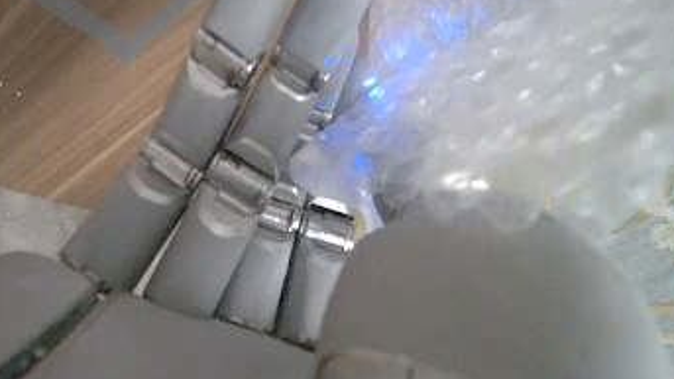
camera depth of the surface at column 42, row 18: 31.9 cm.
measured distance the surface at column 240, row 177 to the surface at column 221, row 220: 1.0 cm.
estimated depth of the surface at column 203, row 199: 9.1 cm.
